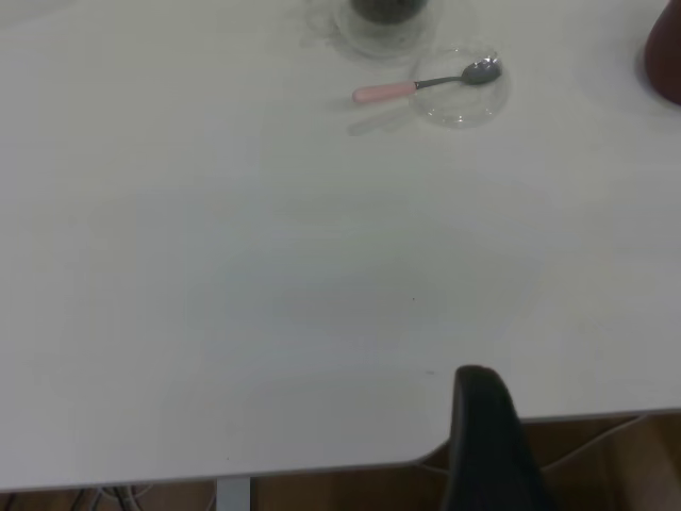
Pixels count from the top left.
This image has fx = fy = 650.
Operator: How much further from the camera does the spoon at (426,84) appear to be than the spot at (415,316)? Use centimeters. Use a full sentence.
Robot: The depth gap between the spot at (415,316) and the farther spoon at (426,84) is 8.7 centimeters.
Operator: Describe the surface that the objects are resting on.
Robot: They are on a plain, pale table with a smooth top.
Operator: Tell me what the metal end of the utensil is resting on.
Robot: A small clear round dish
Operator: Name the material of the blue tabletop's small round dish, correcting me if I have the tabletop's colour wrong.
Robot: The tabletop is white; the dish looks like clear glass or plastic.
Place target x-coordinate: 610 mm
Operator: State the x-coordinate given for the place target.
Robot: The place target's x-coordinate is given as 610 mm.
